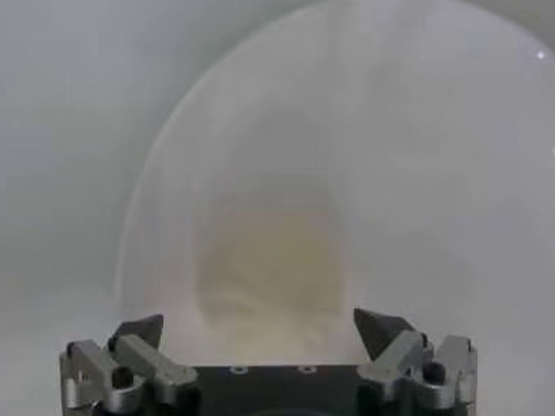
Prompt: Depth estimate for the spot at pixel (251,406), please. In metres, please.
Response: 0.141 m.

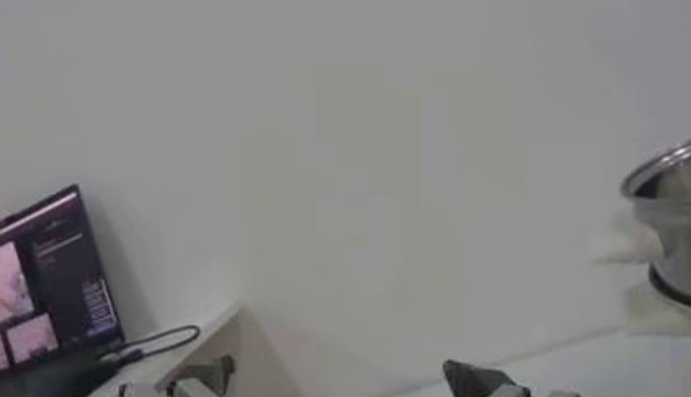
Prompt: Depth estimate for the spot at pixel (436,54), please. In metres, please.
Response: 0.686 m.

